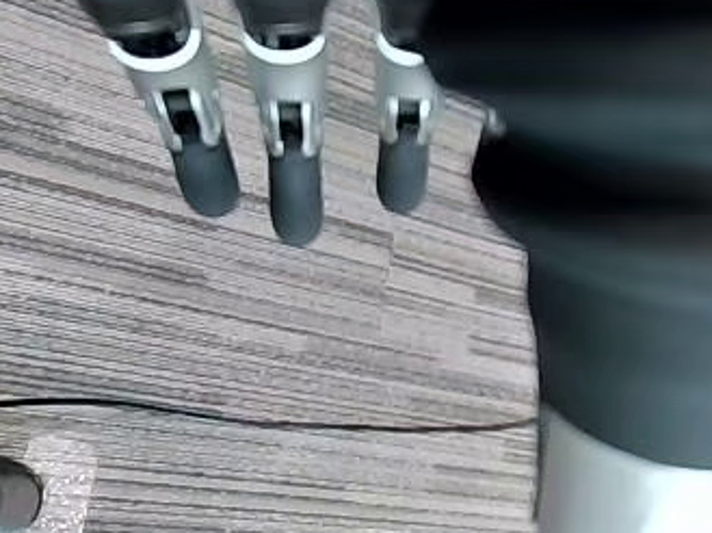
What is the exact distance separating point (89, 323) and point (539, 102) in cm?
55.7

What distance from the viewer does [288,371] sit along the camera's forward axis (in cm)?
63.0

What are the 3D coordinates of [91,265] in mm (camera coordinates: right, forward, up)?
(-228, 569, 0)

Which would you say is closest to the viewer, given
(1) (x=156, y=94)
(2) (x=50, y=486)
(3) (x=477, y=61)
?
(3) (x=477, y=61)

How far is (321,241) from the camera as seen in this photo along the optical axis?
66.8cm

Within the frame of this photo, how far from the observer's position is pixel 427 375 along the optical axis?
69.7cm

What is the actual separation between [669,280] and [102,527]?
58.5cm

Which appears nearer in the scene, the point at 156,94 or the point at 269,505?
the point at 156,94

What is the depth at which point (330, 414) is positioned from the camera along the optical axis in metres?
0.641

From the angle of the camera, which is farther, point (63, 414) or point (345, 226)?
point (345, 226)

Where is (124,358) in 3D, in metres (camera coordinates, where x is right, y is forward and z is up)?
(-0.203, 0.567, -0.081)

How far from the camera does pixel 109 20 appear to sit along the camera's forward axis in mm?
107

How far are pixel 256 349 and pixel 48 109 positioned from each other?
272 millimetres

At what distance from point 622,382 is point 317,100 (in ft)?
0.365

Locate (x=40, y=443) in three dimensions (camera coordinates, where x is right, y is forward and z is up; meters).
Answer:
(-0.263, 0.532, -0.146)

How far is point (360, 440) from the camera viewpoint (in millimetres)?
653

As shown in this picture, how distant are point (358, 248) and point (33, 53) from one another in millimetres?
335

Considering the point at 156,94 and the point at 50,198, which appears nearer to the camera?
the point at 156,94

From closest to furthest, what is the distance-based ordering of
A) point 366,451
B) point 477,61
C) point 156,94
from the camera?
point 477,61
point 156,94
point 366,451

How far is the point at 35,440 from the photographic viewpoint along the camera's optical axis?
1.741 feet

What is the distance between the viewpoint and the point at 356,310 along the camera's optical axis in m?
0.672

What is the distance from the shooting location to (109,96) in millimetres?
598

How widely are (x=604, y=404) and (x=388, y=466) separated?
0.622 metres
